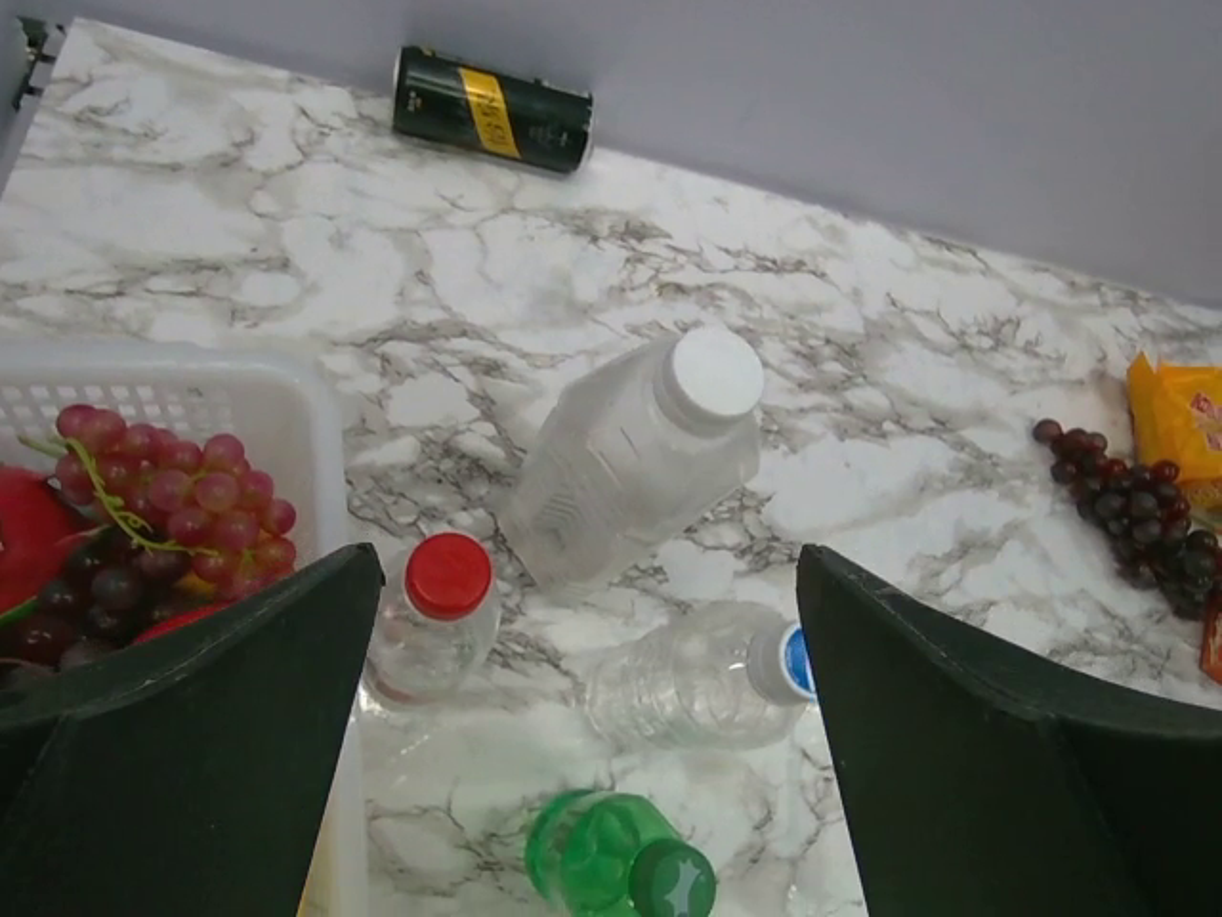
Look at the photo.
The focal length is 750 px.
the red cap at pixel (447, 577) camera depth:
27.3 centimetres
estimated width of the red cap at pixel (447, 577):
3.1 centimetres
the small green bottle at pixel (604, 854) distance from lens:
31.1 centimetres
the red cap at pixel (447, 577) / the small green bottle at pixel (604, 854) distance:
13.9 centimetres
